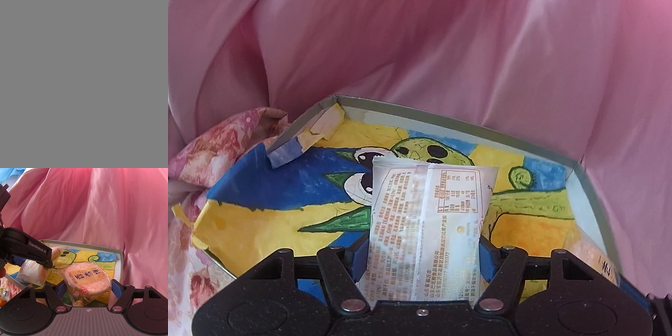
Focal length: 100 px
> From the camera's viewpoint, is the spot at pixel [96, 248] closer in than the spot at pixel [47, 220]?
Yes
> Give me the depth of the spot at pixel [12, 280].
6.4 inches
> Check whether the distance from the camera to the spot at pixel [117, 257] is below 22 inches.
Yes
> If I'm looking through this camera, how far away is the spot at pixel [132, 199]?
11.6 inches
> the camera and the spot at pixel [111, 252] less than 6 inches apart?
No
